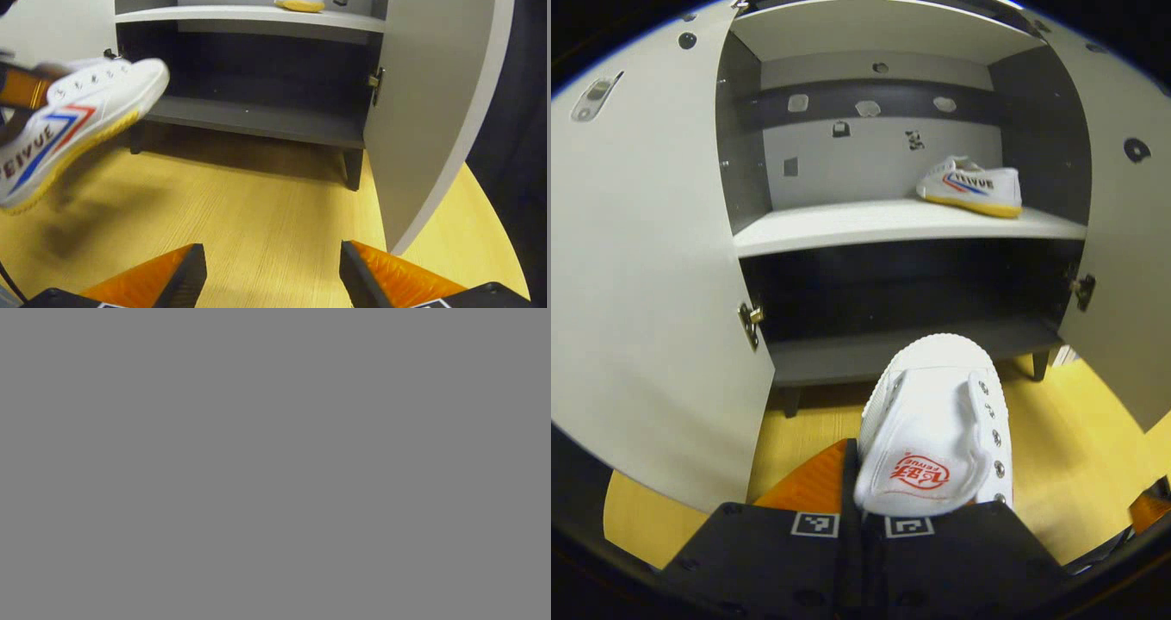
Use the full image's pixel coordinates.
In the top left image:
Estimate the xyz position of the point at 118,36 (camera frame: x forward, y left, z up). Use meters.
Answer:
(0.408, 0.293, 0.240)

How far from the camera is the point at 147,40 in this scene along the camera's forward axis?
51.7 centimetres

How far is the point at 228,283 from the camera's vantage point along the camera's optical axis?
1.075 ft

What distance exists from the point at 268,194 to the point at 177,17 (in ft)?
1.222

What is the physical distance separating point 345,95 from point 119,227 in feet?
1.781

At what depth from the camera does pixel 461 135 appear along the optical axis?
0.142 m

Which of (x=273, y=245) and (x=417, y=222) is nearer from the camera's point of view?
(x=417, y=222)

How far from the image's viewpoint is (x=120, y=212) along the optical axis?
0.416 m

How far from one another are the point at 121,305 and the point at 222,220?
1.156 ft

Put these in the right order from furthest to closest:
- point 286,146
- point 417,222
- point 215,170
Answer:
1. point 286,146
2. point 215,170
3. point 417,222

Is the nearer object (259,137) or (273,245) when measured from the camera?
(273,245)

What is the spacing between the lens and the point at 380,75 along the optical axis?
0.340 meters

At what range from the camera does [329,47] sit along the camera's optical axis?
611 mm

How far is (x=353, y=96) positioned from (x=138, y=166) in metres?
0.494

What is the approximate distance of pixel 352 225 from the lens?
16.76 inches

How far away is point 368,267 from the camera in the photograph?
117 millimetres

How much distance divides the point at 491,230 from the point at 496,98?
2.271 ft

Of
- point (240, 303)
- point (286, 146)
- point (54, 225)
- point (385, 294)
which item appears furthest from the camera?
point (286, 146)

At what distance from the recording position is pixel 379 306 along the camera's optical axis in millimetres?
85

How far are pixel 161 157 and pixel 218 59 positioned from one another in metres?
0.333

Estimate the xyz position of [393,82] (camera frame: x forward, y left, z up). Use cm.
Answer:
(28.8, -13.9, 9.0)

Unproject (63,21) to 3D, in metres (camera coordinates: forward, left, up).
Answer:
(0.270, 0.315, 0.212)
